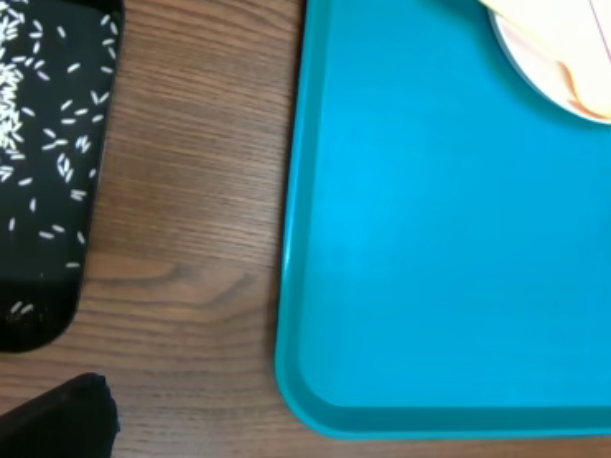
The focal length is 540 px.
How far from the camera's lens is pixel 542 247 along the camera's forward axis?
34.3 centimetres

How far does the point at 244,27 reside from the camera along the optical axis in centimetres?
31.0

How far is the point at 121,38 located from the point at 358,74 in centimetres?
13.2

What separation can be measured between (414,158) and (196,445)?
0.210 metres

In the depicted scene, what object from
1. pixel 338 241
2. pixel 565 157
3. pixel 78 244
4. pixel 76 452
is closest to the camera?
pixel 76 452

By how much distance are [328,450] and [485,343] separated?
119 mm

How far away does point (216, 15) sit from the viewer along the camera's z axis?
0.307 m

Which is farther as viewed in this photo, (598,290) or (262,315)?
(598,290)

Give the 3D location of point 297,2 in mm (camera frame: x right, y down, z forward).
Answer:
(-4, -134, 314)

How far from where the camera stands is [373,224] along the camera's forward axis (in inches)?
12.77

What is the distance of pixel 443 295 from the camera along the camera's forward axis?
1.093 ft

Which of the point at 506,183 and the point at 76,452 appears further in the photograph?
the point at 506,183

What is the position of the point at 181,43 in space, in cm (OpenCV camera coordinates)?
(-6.8, -10.4, 30.5)

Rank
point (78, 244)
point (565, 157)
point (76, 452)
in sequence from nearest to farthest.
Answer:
point (76, 452) < point (78, 244) < point (565, 157)

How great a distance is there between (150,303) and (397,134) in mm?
174

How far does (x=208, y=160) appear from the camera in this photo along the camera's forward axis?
309mm

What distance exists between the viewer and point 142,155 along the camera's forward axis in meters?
0.304

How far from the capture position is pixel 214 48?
1.009 feet

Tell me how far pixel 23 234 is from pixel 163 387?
0.360 ft

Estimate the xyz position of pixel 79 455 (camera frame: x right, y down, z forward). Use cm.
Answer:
(-3.5, 3.6, 9.0)

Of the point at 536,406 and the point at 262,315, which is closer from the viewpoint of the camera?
the point at 262,315

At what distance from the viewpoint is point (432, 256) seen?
1.086 feet

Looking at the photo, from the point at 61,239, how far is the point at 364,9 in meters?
0.215
